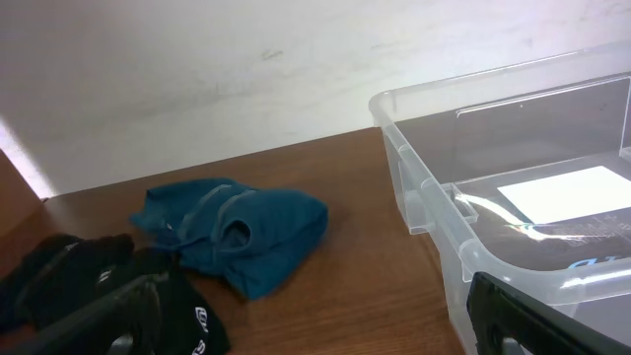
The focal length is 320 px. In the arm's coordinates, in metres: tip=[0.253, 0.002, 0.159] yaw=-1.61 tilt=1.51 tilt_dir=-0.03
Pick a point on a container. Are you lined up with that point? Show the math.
Container: at (507, 137)
Going straight down, the gripper lands: below the image
Error right in the image ≈ 0.212 m
Error up in the image ≈ 0.293 m
Image right, in the arm's axes = (cos(yaw), sin(yaw)) = (cos(-1.61), sin(-1.61)) = (-0.039, -0.999)
Image up, in the arm's axes = (-sin(yaw), cos(yaw)) = (0.999, -0.039)
Move = error right * image right + error up * image up = 0.212 * (-0.039, -0.999) + 0.293 * (0.999, -0.039) = (0.284, -0.223) m
Goal = tip + move = (0.253, 0.002) + (0.284, -0.223) = (0.537, -0.221) m
Distance to move = sqrt(0.284^2 + (-0.223)^2) = 0.361 m
Lined up (within 0.02 m)? 0.361 >= 0.02, so no
